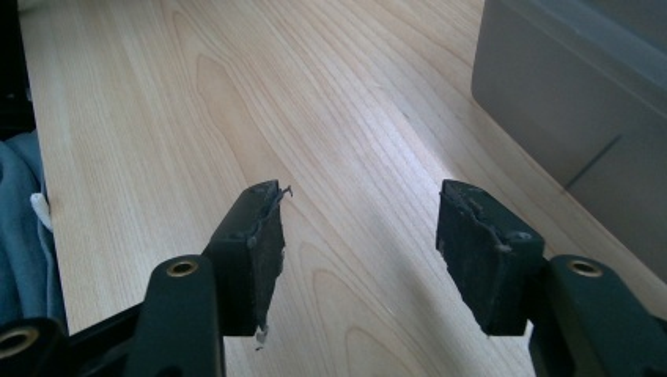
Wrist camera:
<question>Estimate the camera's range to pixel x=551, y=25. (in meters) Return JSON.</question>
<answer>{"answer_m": 0.098}</answer>
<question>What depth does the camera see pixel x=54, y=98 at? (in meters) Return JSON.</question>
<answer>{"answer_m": 0.253}</answer>
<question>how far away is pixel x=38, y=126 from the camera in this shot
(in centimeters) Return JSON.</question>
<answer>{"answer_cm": 24.5}</answer>
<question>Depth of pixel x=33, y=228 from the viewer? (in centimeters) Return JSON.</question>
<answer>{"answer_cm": 19.8}</answer>
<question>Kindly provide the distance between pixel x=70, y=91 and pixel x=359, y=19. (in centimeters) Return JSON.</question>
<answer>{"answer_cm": 21.9}</answer>
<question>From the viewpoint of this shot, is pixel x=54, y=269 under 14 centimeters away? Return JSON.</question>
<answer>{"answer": false}</answer>
